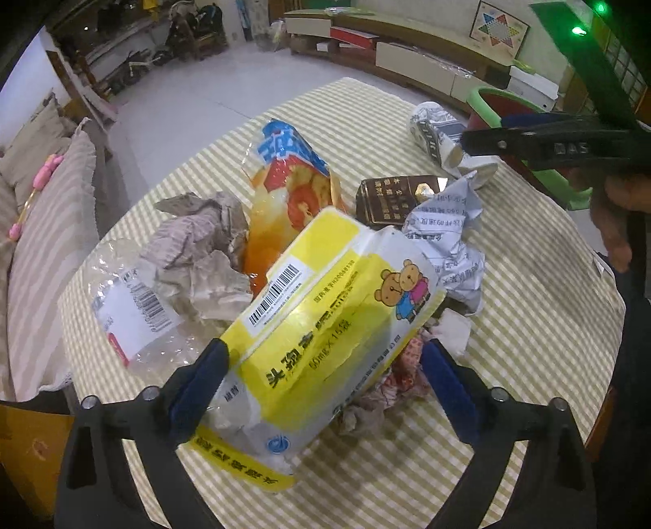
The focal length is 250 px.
what depth is pixel (122,318) at Answer: The camera is 120 millimetres from pixel (122,318).
Roughly how much farther back than pixel (114,335) is pixel (185,141)? Answer: I'd say 854 millimetres.
Tell me the distance from the camera to pixel (266,484). Answer: Pixel (266,484) sits about 87 millimetres away.
Need the farther of pixel (171,277) and pixel (211,178) from the camera. Answer: Pixel (211,178) is the farther one.
Find the distance between pixel (368,317) and the camera. Answer: Somewhere near 108 millimetres.
